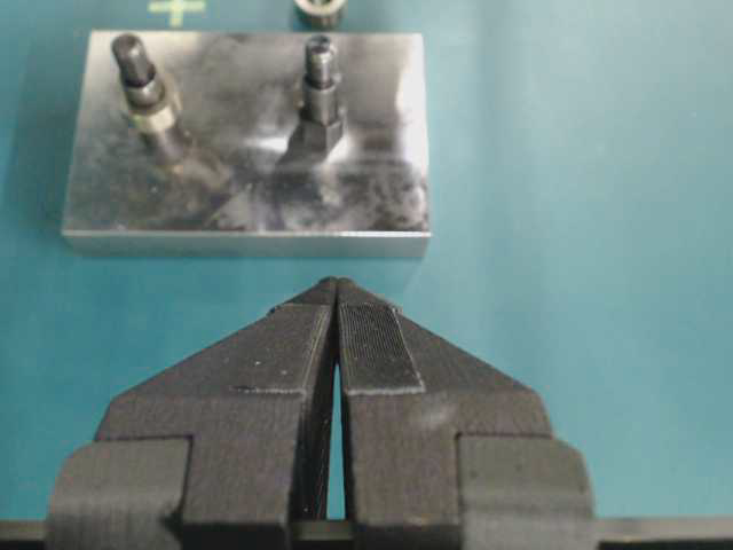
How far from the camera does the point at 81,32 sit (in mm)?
356

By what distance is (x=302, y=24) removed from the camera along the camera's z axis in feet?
1.181

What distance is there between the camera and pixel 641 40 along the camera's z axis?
362 millimetres

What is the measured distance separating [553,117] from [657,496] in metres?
0.173

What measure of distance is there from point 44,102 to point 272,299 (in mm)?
147

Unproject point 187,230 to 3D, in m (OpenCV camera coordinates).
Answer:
(-0.067, -0.016, 0.295)

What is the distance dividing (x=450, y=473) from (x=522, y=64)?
315mm

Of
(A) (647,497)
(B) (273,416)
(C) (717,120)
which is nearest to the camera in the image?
(B) (273,416)

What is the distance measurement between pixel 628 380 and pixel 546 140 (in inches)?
4.55

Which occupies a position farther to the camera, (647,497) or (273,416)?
(647,497)

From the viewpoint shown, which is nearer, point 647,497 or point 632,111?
point 647,497

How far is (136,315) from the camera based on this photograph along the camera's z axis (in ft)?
0.995

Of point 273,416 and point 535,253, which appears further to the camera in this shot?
point 535,253

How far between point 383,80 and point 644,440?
18.7cm

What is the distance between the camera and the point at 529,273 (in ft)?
1.031

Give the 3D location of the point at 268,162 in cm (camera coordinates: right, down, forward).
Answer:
(-3.6, -4.6, 30.7)

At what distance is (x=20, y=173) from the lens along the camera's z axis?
327 millimetres

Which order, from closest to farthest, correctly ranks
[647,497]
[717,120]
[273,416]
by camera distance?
[273,416] → [647,497] → [717,120]

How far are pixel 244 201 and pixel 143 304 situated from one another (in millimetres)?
61

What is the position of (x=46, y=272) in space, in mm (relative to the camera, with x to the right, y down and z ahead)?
(-131, 1, 310)

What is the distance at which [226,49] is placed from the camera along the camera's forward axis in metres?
0.328

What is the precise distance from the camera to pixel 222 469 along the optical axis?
73 millimetres

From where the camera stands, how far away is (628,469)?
0.935 ft
